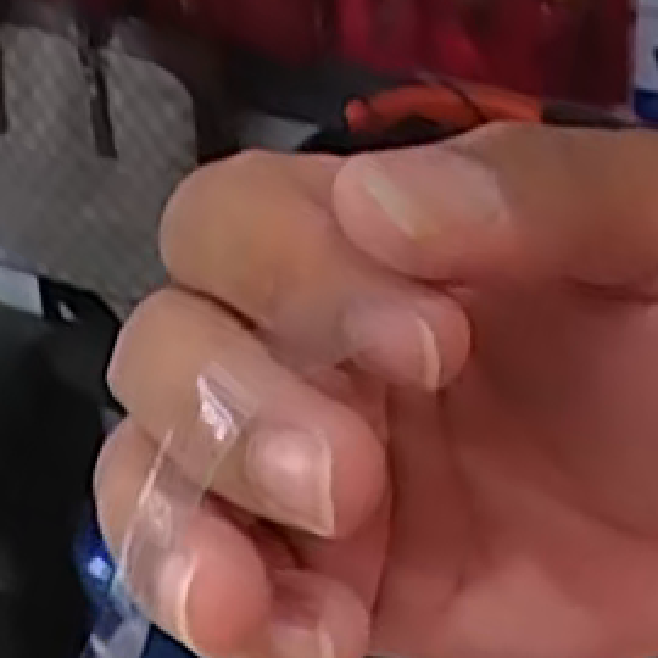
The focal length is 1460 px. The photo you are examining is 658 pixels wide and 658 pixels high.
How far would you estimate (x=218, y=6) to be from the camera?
1166 mm

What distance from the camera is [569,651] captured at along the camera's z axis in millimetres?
257

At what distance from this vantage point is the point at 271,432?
0.175 metres

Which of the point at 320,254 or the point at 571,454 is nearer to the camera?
the point at 320,254

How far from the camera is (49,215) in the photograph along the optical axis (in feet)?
4.312

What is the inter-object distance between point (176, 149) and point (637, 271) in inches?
40.04

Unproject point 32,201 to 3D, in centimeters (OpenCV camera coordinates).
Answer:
(-26.6, -11.5, 130.9)

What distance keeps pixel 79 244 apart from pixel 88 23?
23.6 cm

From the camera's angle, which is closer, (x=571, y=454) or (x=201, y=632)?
(x=201, y=632)

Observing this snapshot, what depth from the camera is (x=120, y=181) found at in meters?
1.258

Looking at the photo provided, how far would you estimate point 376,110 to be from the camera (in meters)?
1.083

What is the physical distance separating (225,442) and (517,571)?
0.292ft

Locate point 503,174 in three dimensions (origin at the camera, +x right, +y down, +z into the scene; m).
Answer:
(0.023, -0.020, 0.191)

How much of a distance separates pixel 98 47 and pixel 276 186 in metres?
1.011

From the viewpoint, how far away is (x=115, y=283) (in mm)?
1367

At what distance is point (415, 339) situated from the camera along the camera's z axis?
183 mm

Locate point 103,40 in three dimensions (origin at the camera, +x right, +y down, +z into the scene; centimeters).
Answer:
(-18.5, -23.6, 118.3)

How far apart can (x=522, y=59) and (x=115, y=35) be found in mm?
332

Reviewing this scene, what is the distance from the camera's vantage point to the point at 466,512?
0.249 meters
